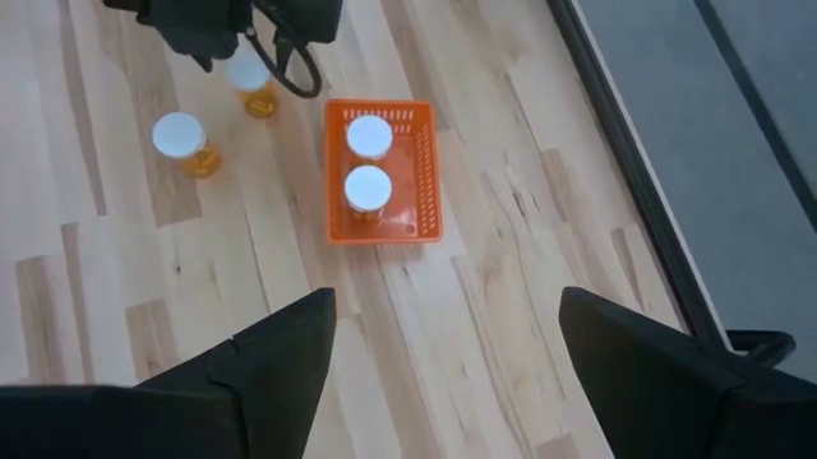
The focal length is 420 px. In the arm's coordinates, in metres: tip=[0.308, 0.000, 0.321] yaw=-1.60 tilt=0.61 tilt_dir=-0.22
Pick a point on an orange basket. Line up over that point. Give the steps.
Orange basket: pixel (410, 222)
Where the gripper would land: (378, 324)
Offset right in the picture ≈ 0.034 m
Offset up in the picture ≈ 0.111 m
Picture right, in the arm's axes = (cos(yaw), sin(yaw)) = (cos(-1.60), sin(-1.60)) = (-0.029, -1.000)
Picture up, in the arm's axes = (-sin(yaw), cos(yaw)) = (1.000, -0.029)
Move = offset right × picture right + offset up × picture up = 0.034 × (-0.029, -1.000) + 0.111 × (1.000, -0.029) = (0.110, -0.037) m
Target = tip + move = (0.308, 0.000) + (0.110, -0.037) = (0.418, -0.037) m
Distance to move = √(0.110² + (-0.037)²) = 0.116 m
Lined up already (within 0.02 m)? 0.116 ≥ 0.02, so no
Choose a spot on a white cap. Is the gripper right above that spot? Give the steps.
White cap: pixel (367, 186)
Where the gripper would land: (378, 324)
Offset right in the picture ≈ -0.017 m
Offset up in the picture ≈ 0.128 m
Picture right, in the arm's axes = (cos(yaw), sin(yaw)) = (cos(-1.60), sin(-1.60)) = (-0.029, -1.000)
Picture up, in the arm's axes = (-sin(yaw), cos(yaw)) = (1.000, -0.029)
Move = offset right × picture right + offset up × picture up = -0.017 × (-0.029, -1.000) + 0.128 × (1.000, -0.029) = (0.128, 0.013) m
Target = tip + move = (0.308, 0.000) + (0.128, 0.013) = (0.436, 0.013) m
Distance to move = √(0.128² + 0.013²) = 0.129 m
Lined up (within 0.02 m)? 0.129 ≥ 0.02, so no
